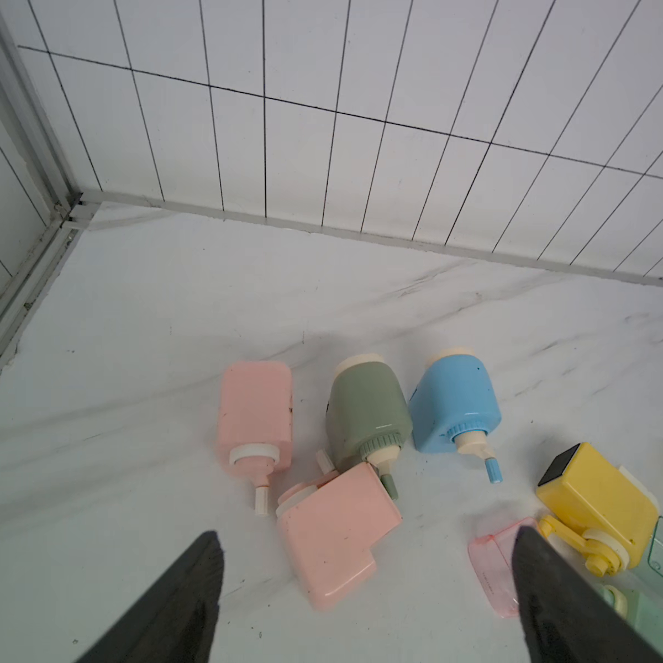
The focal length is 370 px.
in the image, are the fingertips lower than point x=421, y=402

Yes.

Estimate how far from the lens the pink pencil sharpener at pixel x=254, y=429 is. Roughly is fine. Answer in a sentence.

Its depth is about 257 millimeters.

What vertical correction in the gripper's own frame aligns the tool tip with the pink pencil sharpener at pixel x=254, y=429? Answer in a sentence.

Shift 84 millimeters down.

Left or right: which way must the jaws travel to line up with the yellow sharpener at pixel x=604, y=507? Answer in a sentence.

Pretty sure it's right.

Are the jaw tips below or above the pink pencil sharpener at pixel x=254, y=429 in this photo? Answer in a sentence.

The jaw tips appear below the pink pencil sharpener at pixel x=254, y=429 in the photo.

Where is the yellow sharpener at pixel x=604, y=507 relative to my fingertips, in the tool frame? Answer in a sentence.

The gripper should go 208 millimeters right, 172 millimeters down and 152 millimeters forward.

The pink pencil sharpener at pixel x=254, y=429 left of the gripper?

yes

